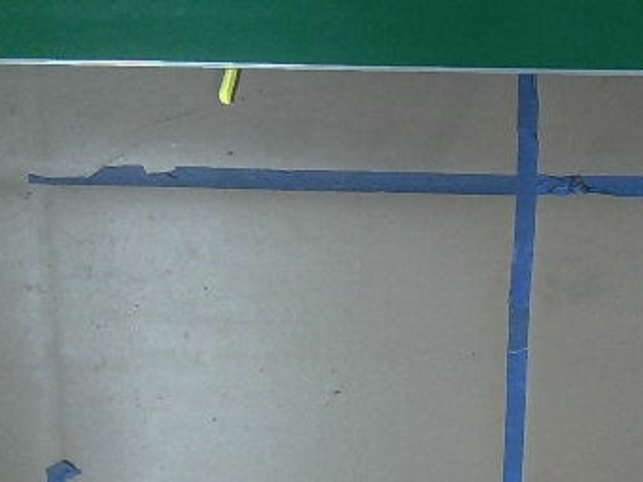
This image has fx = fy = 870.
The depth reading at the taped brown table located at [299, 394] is 464 mm.
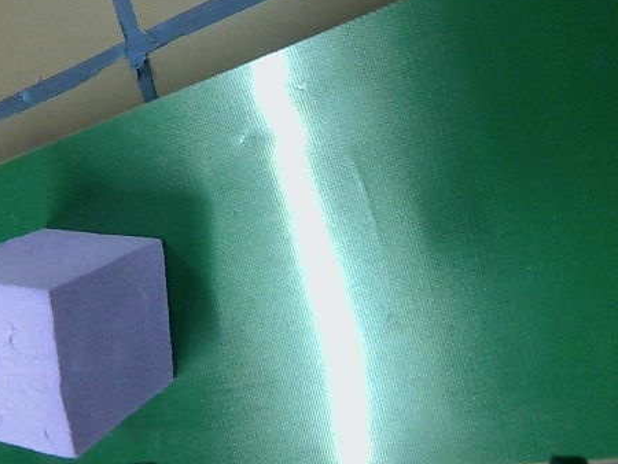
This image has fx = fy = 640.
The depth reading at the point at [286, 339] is 229 mm.
